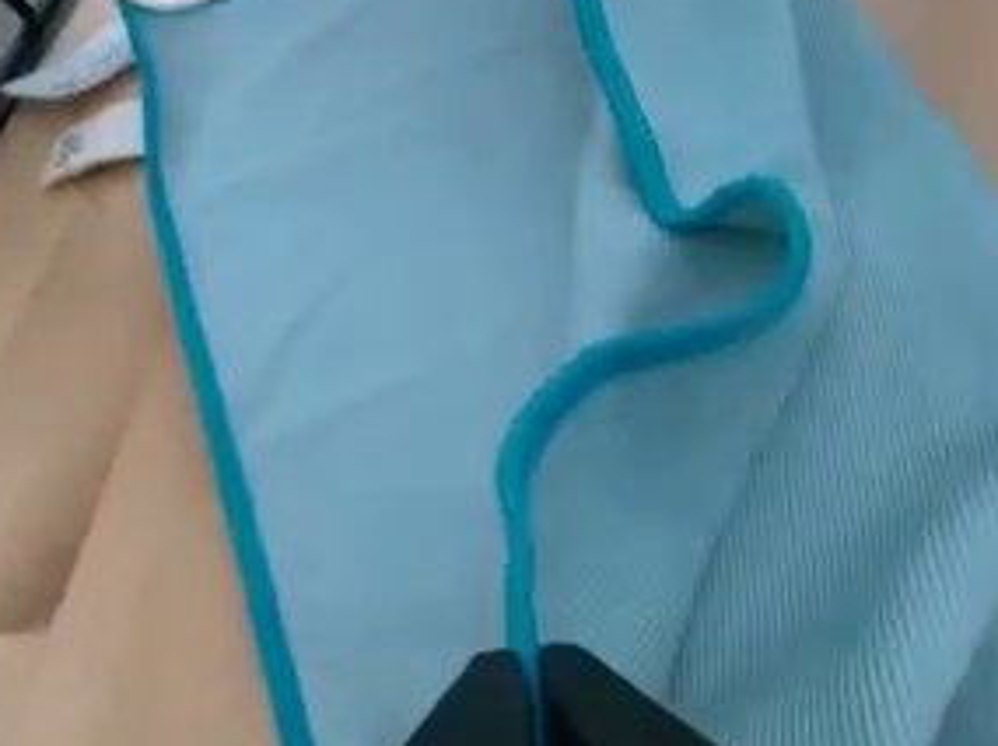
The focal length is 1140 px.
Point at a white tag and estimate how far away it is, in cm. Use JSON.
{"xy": [103, 141], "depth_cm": 33.3}
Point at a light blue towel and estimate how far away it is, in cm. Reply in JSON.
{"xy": [677, 401], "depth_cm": 20.3}
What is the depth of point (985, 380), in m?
0.189
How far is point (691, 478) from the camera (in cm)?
19.2
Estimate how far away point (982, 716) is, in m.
0.157
